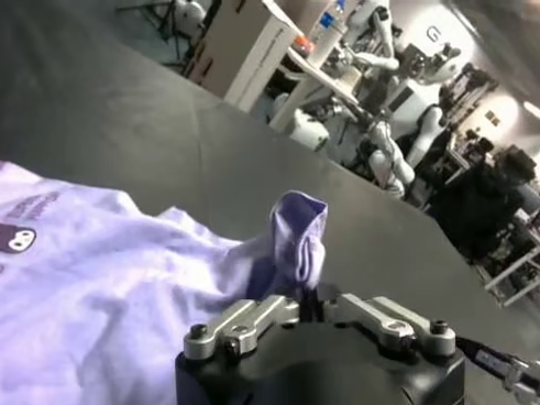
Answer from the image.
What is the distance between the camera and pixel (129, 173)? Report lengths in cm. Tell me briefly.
Pixel (129, 173) appears at a camera distance of 32.8 cm.

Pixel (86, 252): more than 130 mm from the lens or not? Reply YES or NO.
YES

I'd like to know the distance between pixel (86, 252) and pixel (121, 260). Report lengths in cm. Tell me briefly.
Pixel (86, 252) and pixel (121, 260) are 2.2 cm apart.

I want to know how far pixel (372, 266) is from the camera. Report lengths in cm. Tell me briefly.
From the viewpoint of this photo, pixel (372, 266) is 48.9 cm away.

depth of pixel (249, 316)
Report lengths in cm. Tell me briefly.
Pixel (249, 316) is at a depth of 17.9 cm.

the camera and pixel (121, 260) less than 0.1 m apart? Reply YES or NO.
NO

